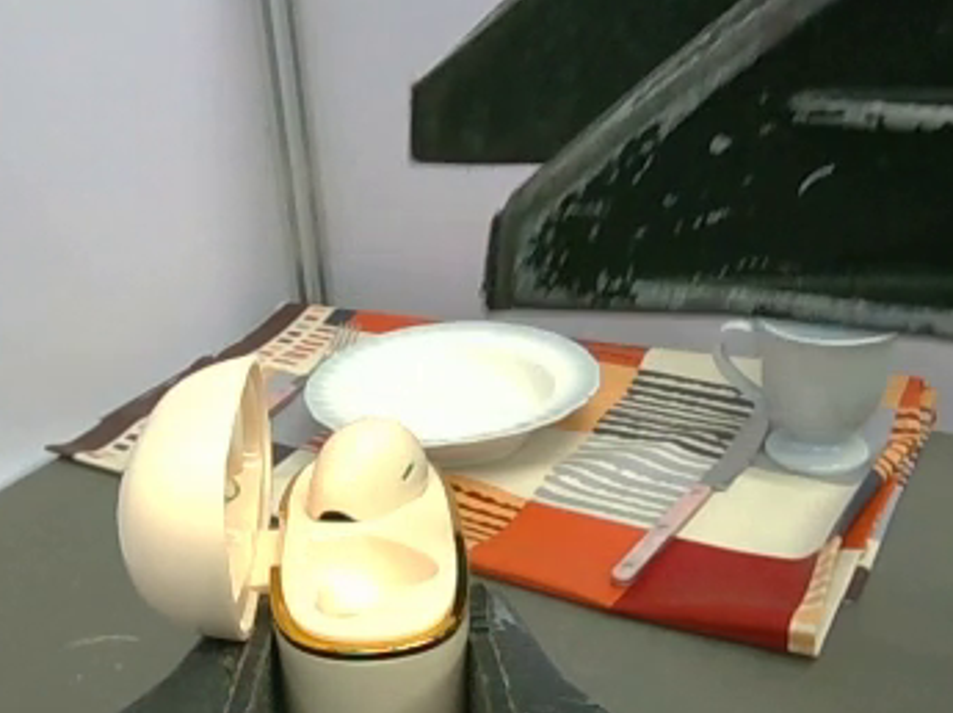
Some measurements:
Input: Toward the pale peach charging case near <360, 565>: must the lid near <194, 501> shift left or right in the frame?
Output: Right
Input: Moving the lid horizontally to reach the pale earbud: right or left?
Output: Right
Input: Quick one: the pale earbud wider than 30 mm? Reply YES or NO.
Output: NO
